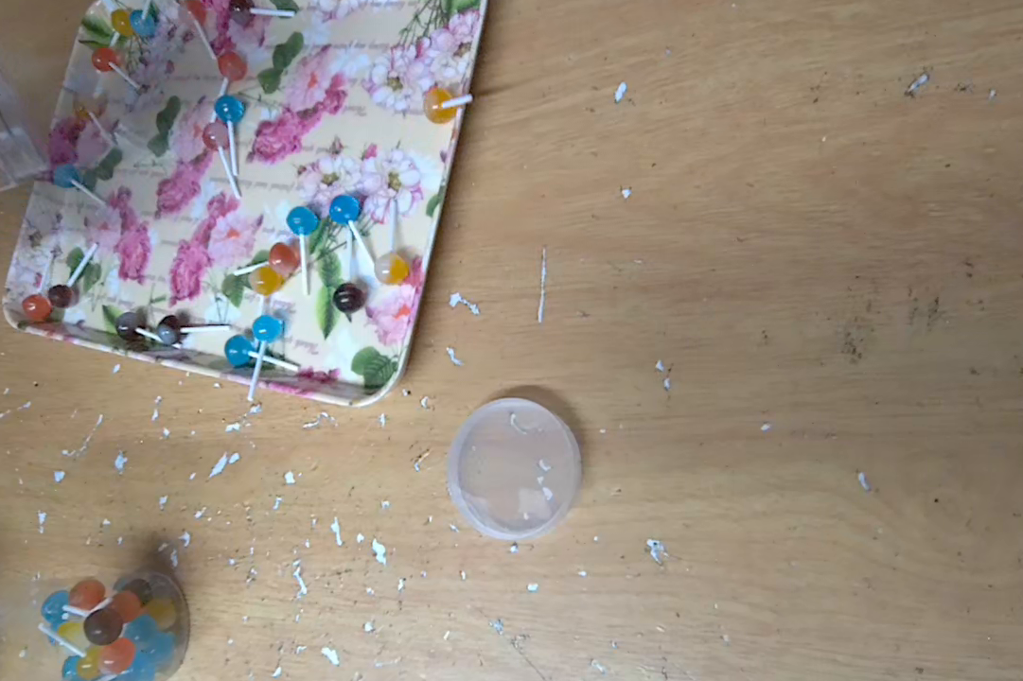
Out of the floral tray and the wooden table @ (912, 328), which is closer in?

The wooden table is nearer.

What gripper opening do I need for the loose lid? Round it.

I'd put it at 0.06 m.

